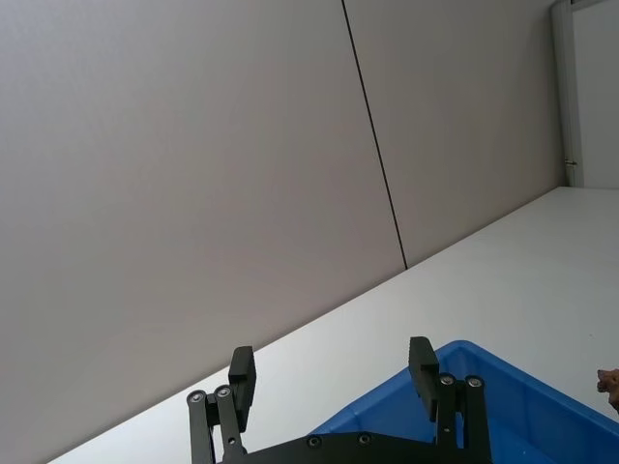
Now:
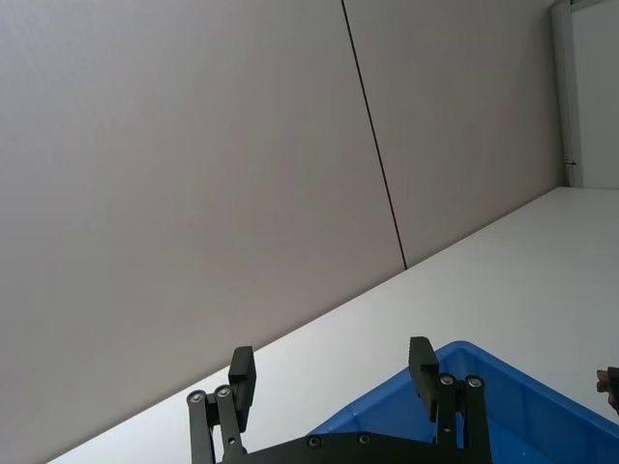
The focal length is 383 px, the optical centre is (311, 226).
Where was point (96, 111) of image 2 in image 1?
[96, 111]
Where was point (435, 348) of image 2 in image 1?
[435, 348]
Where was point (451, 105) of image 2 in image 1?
[451, 105]
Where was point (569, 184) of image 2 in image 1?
[569, 183]
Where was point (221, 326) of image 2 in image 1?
[221, 326]
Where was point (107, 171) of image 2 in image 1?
[108, 171]
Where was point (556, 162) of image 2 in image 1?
[557, 162]
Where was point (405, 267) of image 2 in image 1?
[406, 267]
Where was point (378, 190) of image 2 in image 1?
[379, 190]
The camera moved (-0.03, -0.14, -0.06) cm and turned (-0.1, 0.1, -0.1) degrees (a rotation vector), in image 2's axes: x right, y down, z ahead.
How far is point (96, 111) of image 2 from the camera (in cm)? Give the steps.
Same point in image 1: (96, 111)
Lens distortion: small
Without the rotation = (96, 111) rotated by (0.1, -0.1, 0.1) degrees = (95, 110)
Shift in x = 95 - 96 = -1 px, too small to triangulate
Depth by eye ≈ 43.3 cm
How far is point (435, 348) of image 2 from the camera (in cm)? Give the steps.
Same point in image 1: (435, 348)
Lens distortion: small
Without the rotation = (435, 348) rotated by (0.1, -0.1, 0.1) degrees = (434, 347)
Shift in x = 434 - 435 = -1 px, too small to triangulate
Depth by eye ≈ 46.1 cm
